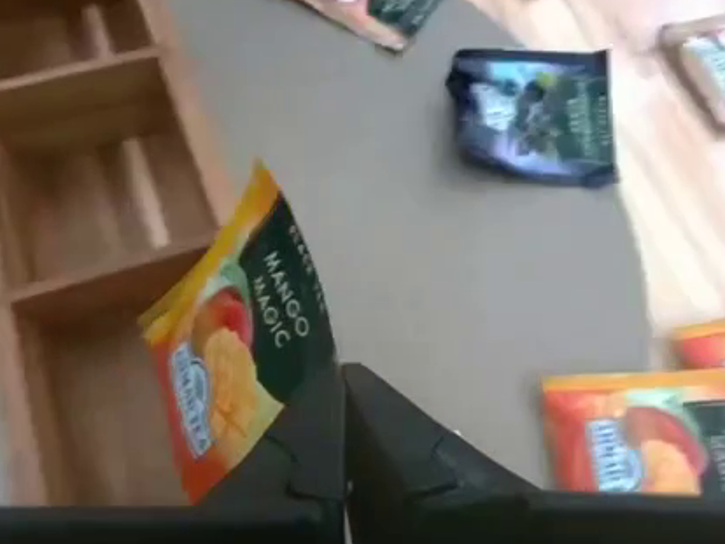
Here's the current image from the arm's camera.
If you were moving the wooden tray located at (93, 186) instead, would you move it right or left, as the camera sees it, to put it dead centre?
A. right
B. left
A. right
Is the strip of image to the left of the dark sachet located at (533, 121) narrower than the strip to its right?
A. no
B. yes
A. no
Would someone who claims the dark sachet located at (533, 121) lies right of the image centre be mistaken?
A. yes
B. no
B. no
